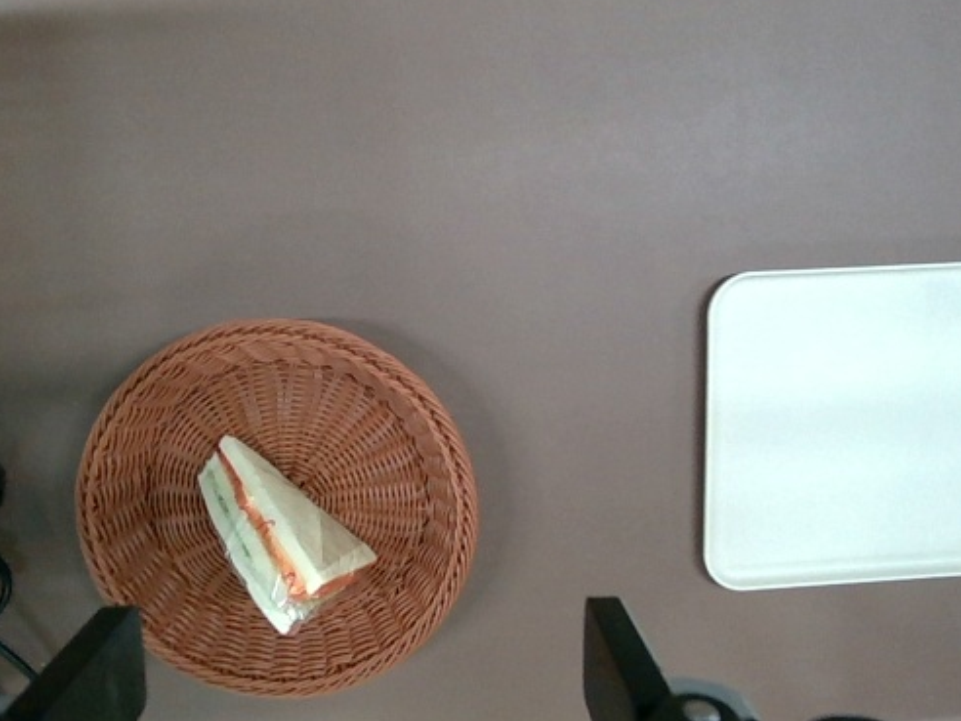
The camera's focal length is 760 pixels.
The span of the basket at pixel (354, 428) from edge to edge is 29 centimetres.
